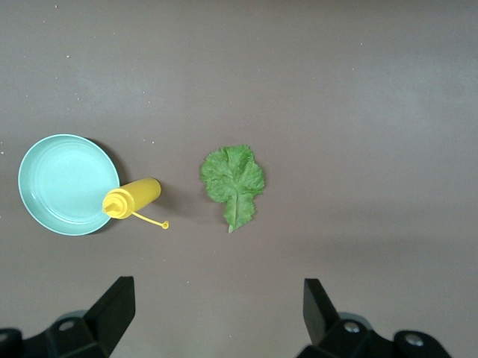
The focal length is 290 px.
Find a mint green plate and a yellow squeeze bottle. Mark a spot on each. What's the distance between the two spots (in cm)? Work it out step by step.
Mint green plate: pixel (67, 175), depth ≈ 56.6 cm
Yellow squeeze bottle: pixel (127, 199), depth ≈ 43.3 cm
Gap in the image plane ≈ 17.5 cm
Depth gap = 56.6 − 43.3 = 13.3 cm
Distance = √(gap in the image plane² + depth gap²) = √(17.5² + 13.3²) = 22.0 cm
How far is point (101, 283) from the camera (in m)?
0.605
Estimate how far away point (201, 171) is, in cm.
56.0
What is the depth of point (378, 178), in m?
0.554
